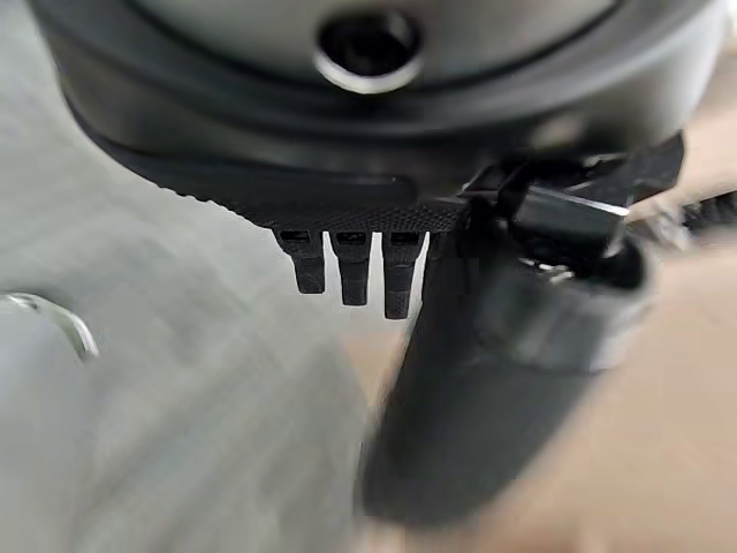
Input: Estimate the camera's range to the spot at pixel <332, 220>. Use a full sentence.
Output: The camera is separated from the spot at pixel <332, 220> by 8.4 cm.
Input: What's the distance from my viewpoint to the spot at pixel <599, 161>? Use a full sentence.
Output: In this image, the depth of the spot at pixel <599, 161> is roughly 5.2 cm.
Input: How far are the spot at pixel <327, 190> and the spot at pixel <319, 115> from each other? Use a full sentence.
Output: A string stretched from the spot at pixel <327, 190> to the spot at pixel <319, 115> would measure 1.3 cm.
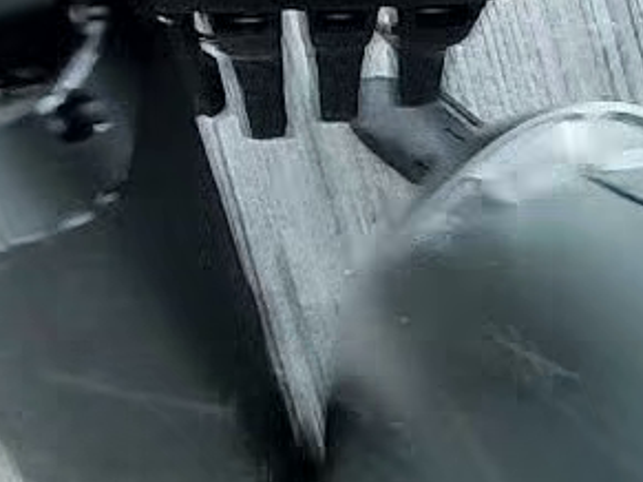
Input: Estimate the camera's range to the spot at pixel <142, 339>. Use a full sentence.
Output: The camera is separated from the spot at pixel <142, 339> by 6.1 cm.
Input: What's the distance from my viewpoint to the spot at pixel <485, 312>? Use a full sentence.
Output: In this image, the depth of the spot at pixel <485, 312> is roughly 9.4 cm.
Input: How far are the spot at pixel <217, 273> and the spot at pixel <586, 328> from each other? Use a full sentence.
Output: A string stretched from the spot at pixel <217, 273> to the spot at pixel <586, 328> would measure 4.6 cm.
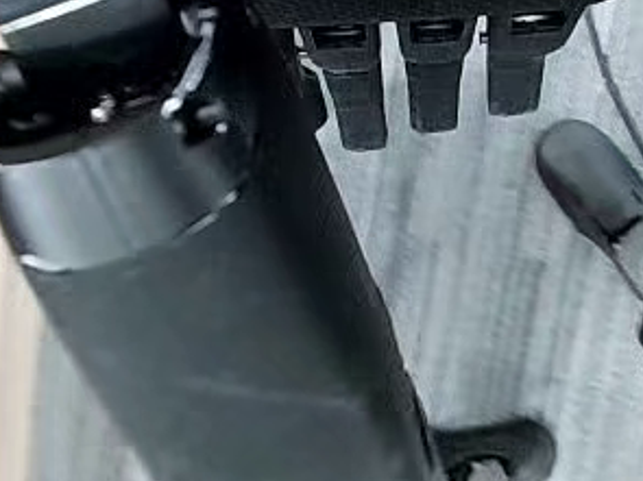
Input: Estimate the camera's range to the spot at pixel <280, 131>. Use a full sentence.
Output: The camera is separated from the spot at pixel <280, 131> by 6.5 cm.
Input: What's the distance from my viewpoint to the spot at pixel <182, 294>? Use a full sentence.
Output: In this image, the depth of the spot at pixel <182, 294> is roughly 6.6 cm.
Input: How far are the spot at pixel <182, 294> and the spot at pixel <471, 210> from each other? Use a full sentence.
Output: A string stretched from the spot at pixel <182, 294> to the spot at pixel <471, 210> would measure 53.7 cm.
